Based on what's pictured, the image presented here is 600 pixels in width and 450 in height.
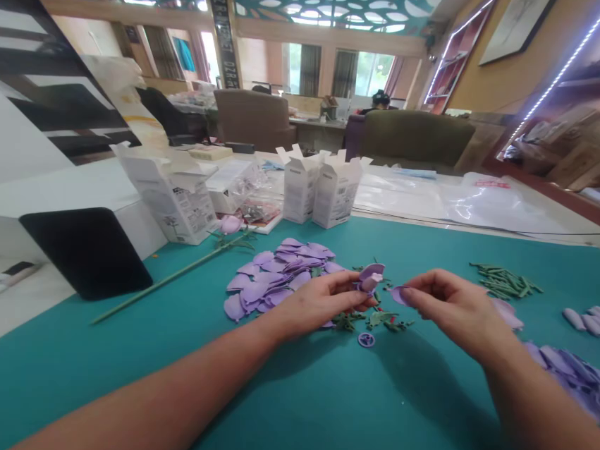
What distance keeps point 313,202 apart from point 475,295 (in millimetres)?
415

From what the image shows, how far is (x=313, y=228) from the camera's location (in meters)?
0.577

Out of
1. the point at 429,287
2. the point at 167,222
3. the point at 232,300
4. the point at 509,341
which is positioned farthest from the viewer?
the point at 167,222

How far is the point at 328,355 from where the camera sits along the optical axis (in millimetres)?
273

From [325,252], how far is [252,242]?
16.5 centimetres

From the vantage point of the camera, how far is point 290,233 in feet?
1.800

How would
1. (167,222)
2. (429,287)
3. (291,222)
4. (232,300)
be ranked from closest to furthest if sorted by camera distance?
(429,287) < (232,300) < (167,222) < (291,222)

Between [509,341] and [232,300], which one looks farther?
[232,300]

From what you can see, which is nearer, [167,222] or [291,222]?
[167,222]

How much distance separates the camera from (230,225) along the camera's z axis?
452 millimetres

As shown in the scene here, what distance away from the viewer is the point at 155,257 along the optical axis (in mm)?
458

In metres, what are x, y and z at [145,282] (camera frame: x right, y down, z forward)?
(-0.237, 0.120, 0.382)

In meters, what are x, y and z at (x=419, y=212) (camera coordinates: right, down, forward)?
(0.375, -0.052, 0.651)

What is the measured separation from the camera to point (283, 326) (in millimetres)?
216

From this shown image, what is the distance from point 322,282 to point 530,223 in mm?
815

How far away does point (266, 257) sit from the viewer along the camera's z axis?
1.470 feet

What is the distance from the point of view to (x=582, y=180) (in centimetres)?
66.6

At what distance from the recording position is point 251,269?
16.46 inches

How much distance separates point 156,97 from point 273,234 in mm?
3054

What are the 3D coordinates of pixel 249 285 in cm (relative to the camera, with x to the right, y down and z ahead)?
(-8.0, 13.0, 36.7)

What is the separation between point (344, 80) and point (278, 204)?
6.599m

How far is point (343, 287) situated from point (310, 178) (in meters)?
0.314
